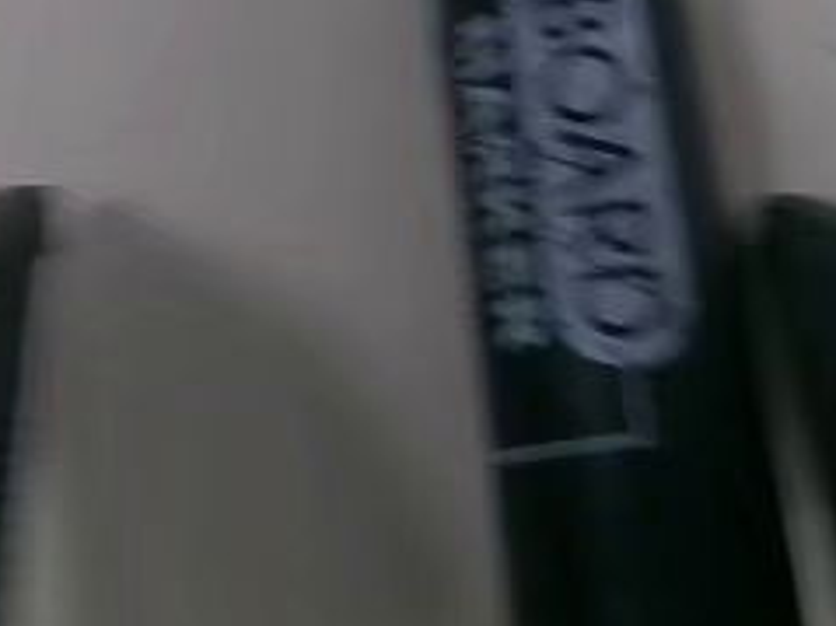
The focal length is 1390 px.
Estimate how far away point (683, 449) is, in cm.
8.5
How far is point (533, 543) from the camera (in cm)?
8.6
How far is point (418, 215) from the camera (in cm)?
10.2
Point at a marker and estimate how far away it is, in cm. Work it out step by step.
Position in the image: (571, 47)
Edge pixels: (443, 43), (685, 12)
Span in pixels = √((685 − 443)² + (43 − 12)²) = 244 px
True span ≈ 1.7 cm
Distance from the camera = focal length × true span ÷ span in pixels = 1390 × 1.7 ÷ 244 = 9.7 cm
